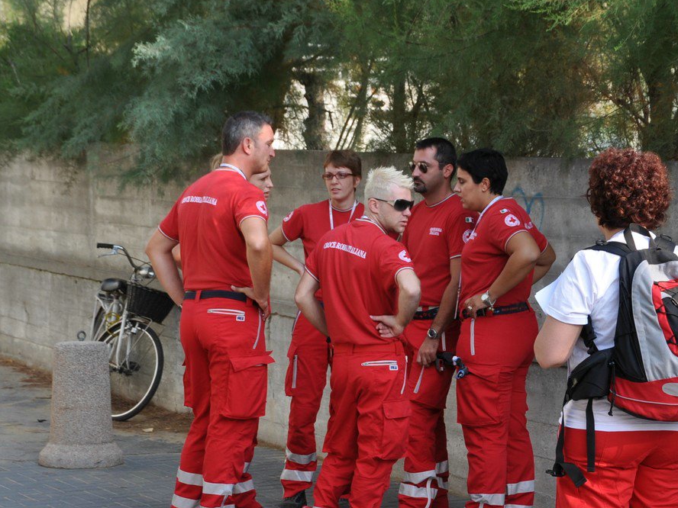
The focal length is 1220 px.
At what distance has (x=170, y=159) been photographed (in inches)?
403

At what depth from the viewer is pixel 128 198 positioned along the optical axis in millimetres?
11543

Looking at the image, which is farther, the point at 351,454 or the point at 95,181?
the point at 95,181

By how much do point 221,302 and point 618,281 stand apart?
2776 millimetres

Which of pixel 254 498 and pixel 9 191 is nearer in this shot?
pixel 254 498

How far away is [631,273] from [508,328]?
2477mm

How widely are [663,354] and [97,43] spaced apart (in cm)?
915

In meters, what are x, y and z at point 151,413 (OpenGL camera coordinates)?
(-1.67, -1.43, -10.90)

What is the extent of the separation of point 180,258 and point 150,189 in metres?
4.33

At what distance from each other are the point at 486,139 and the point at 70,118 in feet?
17.8

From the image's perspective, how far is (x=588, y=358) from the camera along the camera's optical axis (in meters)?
4.35

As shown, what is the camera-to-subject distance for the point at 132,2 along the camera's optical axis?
35.5ft

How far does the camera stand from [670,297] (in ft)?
14.0

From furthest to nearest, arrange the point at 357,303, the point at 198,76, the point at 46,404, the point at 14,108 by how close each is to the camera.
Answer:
1. the point at 14,108
2. the point at 46,404
3. the point at 198,76
4. the point at 357,303

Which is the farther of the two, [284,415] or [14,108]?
[14,108]

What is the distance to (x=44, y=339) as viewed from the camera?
510 inches

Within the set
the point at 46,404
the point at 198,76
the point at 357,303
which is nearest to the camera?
the point at 357,303

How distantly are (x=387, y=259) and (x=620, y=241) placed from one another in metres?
1.91

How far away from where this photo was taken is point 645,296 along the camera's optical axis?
427 centimetres

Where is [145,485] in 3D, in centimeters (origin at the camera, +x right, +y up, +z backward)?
(-131, -157, -827)

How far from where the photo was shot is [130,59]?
1077 cm

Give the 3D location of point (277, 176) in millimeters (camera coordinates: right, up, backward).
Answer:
(-490, 618, -9746)

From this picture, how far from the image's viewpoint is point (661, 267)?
4328 millimetres
